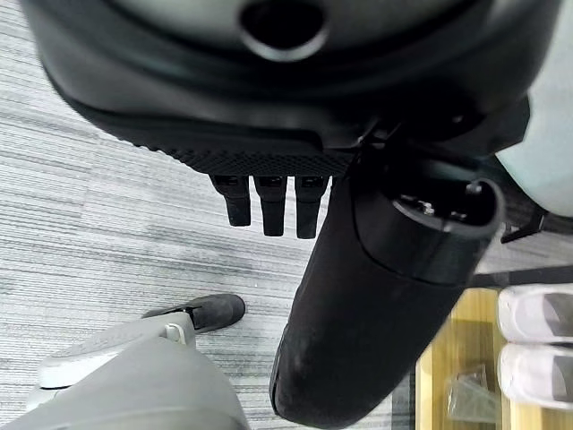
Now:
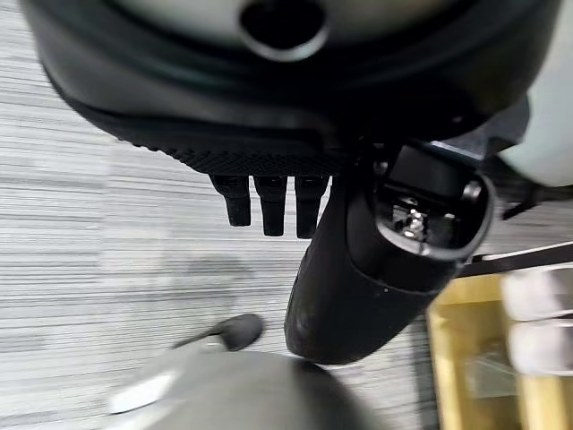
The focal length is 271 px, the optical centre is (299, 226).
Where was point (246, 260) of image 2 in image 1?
[235, 238]
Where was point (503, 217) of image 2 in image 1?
[502, 240]
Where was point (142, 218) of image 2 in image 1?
[133, 176]
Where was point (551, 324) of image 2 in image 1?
[542, 350]
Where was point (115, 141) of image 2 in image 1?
hidden
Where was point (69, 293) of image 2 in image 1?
[43, 240]
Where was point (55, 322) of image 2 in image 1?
[24, 267]
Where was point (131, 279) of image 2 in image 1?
[110, 237]
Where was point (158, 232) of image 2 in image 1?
[148, 193]
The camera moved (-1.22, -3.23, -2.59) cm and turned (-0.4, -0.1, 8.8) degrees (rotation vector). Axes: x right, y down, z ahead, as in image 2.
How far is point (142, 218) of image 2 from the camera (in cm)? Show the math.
Match in image 1: (133, 176)
Lens distortion: small
Without the rotation = (133, 176) rotated by (0.4, 0.1, -8.8) degrees = (128, 200)
Shift in y = 200 - 218 = -18 px
Pixels from centre = 200 - 226 = -26 px
Depth = (focal length * move down - pixels from centre * move ahead) / shift = (271 * (-3.23) - (-26) * (-2.59)) / (-18) = (-875.33 - 67.34) / (-18) = -942.67 / (-18) = 52.4 cm
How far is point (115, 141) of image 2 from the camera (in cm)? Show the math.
Match in image 1: hidden, so can't triangulate
Depth ≈ 54.2 cm
